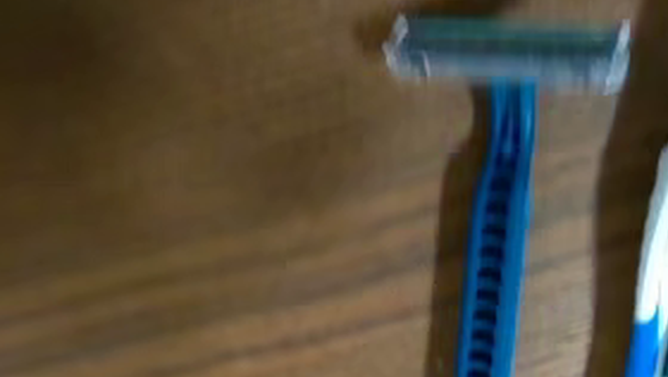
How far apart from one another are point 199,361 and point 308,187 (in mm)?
46

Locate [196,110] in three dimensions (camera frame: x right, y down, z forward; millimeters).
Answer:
(-28, -15, 162)

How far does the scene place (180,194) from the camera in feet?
0.538

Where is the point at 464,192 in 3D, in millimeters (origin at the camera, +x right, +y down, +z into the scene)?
(27, 1, 163)

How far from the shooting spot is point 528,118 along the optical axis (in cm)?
15.6

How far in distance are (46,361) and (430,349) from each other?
0.279ft

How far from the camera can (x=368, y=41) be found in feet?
0.524

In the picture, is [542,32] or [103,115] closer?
[542,32]

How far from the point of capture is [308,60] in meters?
0.160

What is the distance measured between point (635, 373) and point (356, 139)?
0.253 ft

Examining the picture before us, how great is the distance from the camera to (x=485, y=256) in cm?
15.8

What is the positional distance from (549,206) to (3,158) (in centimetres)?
11.5

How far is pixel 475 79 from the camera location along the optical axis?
0.160m

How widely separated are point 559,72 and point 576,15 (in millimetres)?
26

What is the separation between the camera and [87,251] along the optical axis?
0.166 meters

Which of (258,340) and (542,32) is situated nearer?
(542,32)

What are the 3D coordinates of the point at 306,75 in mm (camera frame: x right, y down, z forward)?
(-5, -23, 161)

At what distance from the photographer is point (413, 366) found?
16.8cm

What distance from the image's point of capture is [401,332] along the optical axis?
167mm

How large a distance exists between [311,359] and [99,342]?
4.7cm

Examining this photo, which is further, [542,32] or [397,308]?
[397,308]
